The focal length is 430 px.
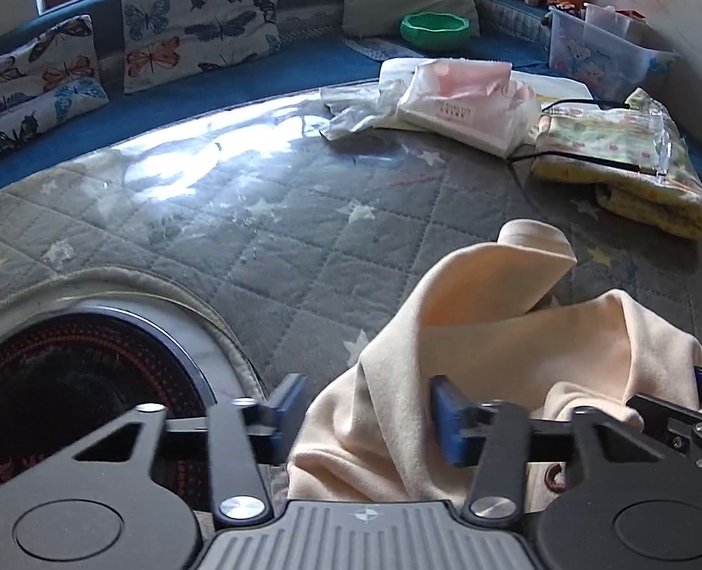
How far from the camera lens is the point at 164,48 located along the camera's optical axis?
4.207 feet

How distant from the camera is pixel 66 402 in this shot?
0.705 feet

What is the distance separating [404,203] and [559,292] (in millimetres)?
133

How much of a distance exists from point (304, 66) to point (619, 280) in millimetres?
1333

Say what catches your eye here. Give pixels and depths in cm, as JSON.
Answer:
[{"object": "green bowl", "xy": [436, 30], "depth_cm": 129.7}, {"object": "blue bench", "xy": [262, 76], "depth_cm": 128.0}]

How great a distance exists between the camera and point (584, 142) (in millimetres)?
356

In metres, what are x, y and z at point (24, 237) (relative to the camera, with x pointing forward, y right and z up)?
(0.308, -0.298, 0.042)

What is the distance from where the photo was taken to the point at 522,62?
1.32 meters

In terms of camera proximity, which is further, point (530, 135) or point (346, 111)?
point (346, 111)

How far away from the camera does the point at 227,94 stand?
120.0cm

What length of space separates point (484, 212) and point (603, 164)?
0.11m

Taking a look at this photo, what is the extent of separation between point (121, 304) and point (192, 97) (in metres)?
1.16

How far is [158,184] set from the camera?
0.34 metres

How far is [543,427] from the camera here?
90 mm

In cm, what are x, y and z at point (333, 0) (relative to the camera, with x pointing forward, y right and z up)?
(150.8, -8.7, 118.0)

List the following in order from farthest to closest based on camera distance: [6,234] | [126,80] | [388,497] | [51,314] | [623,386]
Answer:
[126,80] > [6,234] > [51,314] > [623,386] > [388,497]

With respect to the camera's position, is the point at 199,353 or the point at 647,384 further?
the point at 199,353

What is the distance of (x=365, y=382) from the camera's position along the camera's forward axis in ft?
0.58
